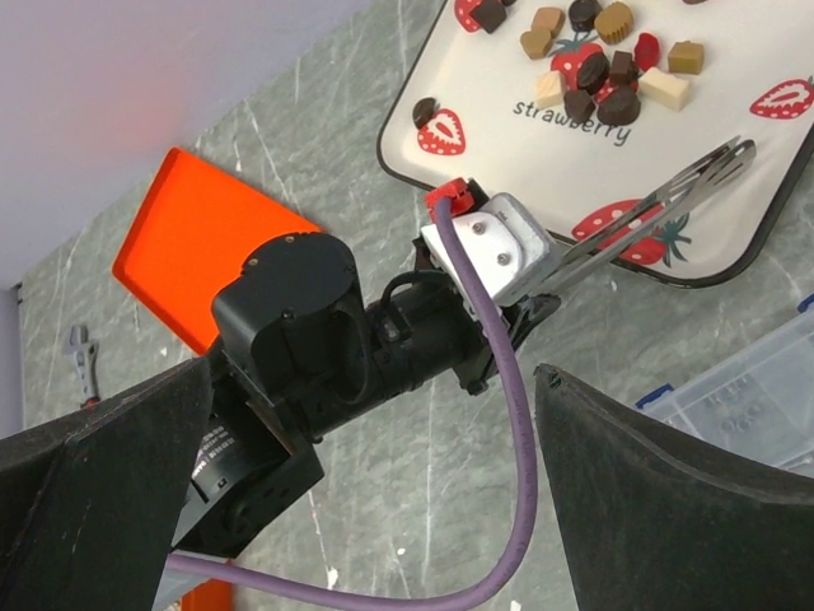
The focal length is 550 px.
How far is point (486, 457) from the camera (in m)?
0.465
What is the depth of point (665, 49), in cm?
45.0
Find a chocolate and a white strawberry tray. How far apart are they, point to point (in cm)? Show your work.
Chocolate: pixel (593, 61), depth ≈ 46.7 cm
White strawberry tray: pixel (730, 248), depth ≈ 39.7 cm
Difference in the image plane ≈ 18.2 cm
Depth difference = 46.7 - 39.7 = 7.0 cm
Straight-line distance = √(difference in the image plane² + depth difference²) = √(18.2² + 7.0²) = 19.5 cm
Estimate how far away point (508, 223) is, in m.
0.259
